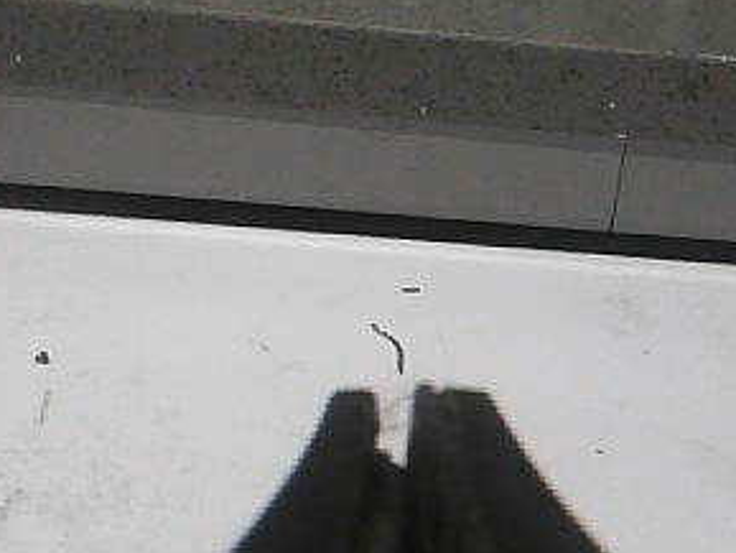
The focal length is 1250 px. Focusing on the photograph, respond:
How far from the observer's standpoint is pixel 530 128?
1.712 ft

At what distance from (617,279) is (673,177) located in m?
0.051

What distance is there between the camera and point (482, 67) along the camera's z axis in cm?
50.8

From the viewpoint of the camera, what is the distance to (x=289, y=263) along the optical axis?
522 mm

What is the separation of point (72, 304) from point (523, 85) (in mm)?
200

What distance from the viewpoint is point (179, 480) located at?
1.302ft

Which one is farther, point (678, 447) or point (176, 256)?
point (176, 256)

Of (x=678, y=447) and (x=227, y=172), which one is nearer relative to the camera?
(x=678, y=447)

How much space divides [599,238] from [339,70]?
0.463 ft

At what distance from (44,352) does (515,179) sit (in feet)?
0.690

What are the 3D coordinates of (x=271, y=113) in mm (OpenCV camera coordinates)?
(-41, -69, 526)

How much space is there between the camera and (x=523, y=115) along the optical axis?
51.9cm

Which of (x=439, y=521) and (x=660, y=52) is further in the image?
(x=660, y=52)

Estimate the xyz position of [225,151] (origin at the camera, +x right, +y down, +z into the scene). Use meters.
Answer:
(-0.061, -0.054, 0.536)

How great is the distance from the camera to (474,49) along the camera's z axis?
0.505 meters

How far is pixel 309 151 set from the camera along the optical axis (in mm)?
535

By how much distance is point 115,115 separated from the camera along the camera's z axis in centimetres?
52.9

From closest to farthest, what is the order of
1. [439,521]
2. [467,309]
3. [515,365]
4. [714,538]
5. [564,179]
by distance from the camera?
[439,521] < [714,538] < [515,365] < [467,309] < [564,179]

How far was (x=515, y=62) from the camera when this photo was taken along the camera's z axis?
0.506 meters

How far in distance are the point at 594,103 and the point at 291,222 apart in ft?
0.468

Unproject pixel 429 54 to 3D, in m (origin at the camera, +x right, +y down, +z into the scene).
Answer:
(0.025, -0.091, 0.507)

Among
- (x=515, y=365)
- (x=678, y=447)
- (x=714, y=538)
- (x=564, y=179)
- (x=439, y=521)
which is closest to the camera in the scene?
(x=439, y=521)

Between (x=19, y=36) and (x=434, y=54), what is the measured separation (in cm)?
16.9
